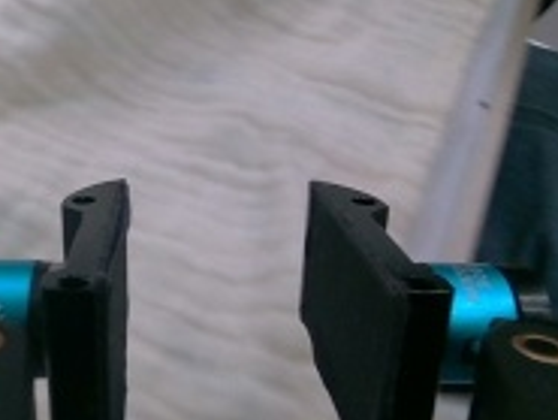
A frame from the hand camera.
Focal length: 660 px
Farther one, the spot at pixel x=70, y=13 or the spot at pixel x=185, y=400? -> The spot at pixel x=70, y=13 is the farther one.
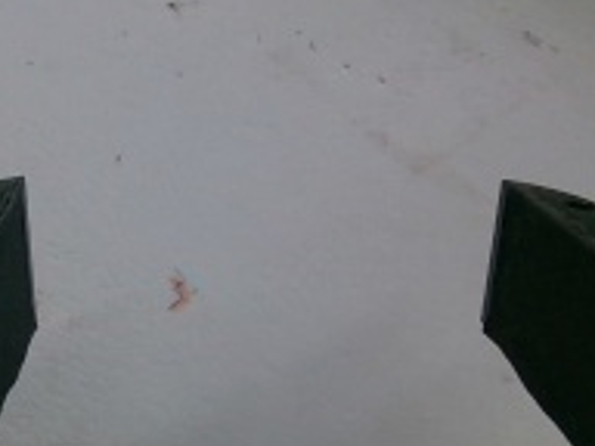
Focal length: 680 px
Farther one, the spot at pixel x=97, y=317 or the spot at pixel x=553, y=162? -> The spot at pixel x=553, y=162 is the farther one.
